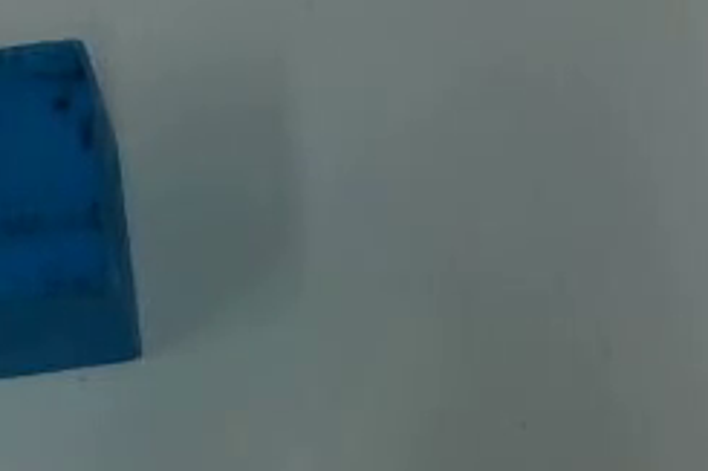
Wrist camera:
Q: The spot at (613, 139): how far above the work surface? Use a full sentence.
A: The spot at (613, 139) is 0.0 cm above the work surface.
